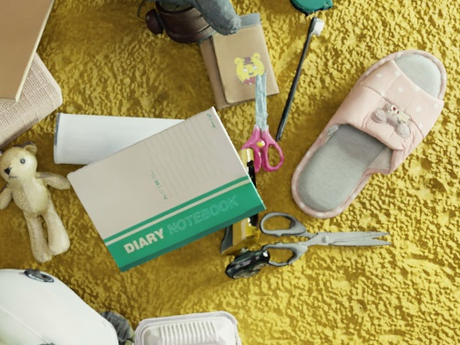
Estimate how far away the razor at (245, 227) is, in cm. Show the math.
Edges: (240, 150), (257, 272)
Actual span across the line of sight ≈ 15.9 cm
Apparent span = √((257 - 240)² + (272 - 150)²) = 123 px
Focal length ≈ 840 px
Depth = focal length · actual span / apparent span = 840 · 15.9 / 123 = 108.6 cm
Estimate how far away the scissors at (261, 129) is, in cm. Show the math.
Edges: (255, 77), (276, 170)
Actual span across the line of sight ≈ 12.6 cm
Apparent span = √((276 - 255)² + (170 - 77)²) = 95 px
Depth = focal length · actual span / apparent span = 840 · 12.6 / 95 = 111.4 cm
